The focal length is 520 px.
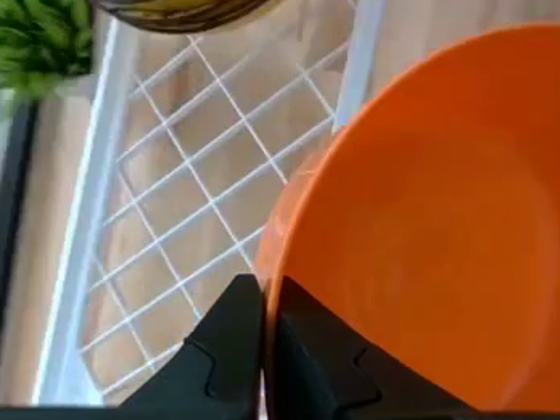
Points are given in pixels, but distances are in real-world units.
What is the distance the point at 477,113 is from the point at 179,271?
1.026 feet

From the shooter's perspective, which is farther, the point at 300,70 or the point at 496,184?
the point at 300,70

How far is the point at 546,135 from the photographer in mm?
146

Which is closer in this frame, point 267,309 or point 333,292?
point 267,309

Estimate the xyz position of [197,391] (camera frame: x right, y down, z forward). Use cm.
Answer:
(-1.0, 2.1, 6.0)

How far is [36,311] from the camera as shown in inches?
17.55

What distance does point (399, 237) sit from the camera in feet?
0.489

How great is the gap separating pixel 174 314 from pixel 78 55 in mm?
209

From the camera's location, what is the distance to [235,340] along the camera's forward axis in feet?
0.246

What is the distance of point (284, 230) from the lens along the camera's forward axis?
10.2 cm

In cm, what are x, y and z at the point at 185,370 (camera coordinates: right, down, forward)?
(-1.2, 2.0, 6.5)

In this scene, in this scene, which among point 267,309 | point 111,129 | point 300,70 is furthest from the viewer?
point 300,70

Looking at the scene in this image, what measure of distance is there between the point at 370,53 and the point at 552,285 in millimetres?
123

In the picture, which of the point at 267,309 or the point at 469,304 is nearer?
the point at 267,309

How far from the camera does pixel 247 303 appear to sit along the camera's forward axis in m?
0.090

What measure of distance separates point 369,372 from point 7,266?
46.2 centimetres

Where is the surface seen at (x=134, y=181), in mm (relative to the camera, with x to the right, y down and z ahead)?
(-124, -24, 430)

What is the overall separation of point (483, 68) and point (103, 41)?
313 millimetres

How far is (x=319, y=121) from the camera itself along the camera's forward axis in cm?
39.2

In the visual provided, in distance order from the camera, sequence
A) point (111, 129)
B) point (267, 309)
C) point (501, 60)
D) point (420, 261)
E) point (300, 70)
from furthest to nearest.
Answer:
point (300, 70) > point (111, 129) > point (420, 261) > point (501, 60) > point (267, 309)

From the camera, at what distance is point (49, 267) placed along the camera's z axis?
1.460 ft

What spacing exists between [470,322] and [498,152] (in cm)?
4.9

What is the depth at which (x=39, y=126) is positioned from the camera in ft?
1.495
